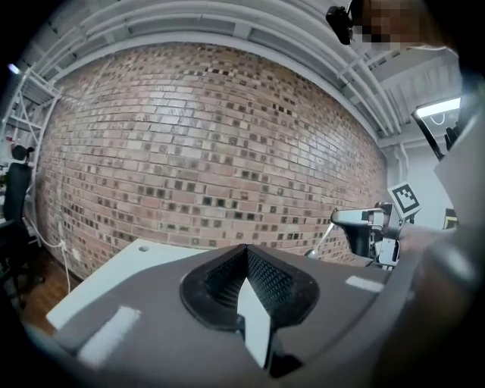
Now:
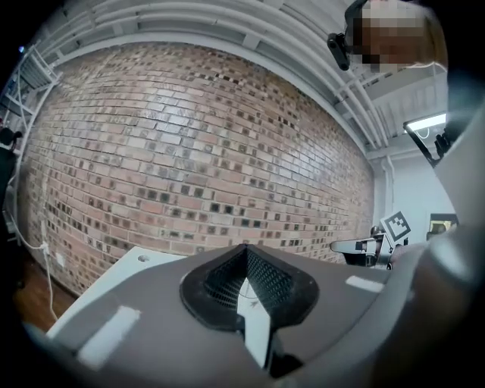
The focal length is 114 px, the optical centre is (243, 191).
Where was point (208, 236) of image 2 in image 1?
[202, 229]
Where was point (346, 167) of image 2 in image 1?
[355, 156]
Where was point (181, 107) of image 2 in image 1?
[172, 106]
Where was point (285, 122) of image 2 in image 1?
[281, 109]
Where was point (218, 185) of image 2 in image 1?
[209, 179]
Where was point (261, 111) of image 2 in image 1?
[253, 100]
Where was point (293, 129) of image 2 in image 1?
[290, 116]
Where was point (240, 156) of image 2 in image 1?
[231, 148]
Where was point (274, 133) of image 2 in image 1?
[268, 122]
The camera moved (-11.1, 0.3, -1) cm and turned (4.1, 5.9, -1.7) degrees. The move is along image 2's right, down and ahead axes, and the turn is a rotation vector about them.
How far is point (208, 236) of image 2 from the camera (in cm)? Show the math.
In image 1: (202, 229)
Lens distortion: small
Corrected for the turn = (202, 229) rotated by (-4.1, -5.9, 1.7) degrees = (185, 239)
Disparity in x = 185 − 208 = -23 px
Pixels from centre = 185 − 243 = -58 px
Depth = (focal length × move right − pixels from centre × move ahead) / disparity = (114 × (-11.1) − (-58) × (-1)) / (-23) = (-1265.4 − 58) / (-23) = -1323.4 / (-23) = 57.5 cm
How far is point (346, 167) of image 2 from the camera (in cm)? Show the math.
In image 1: (355, 156)
Lens distortion: too large to triangulate
Estimated depth ≈ 114.8 cm
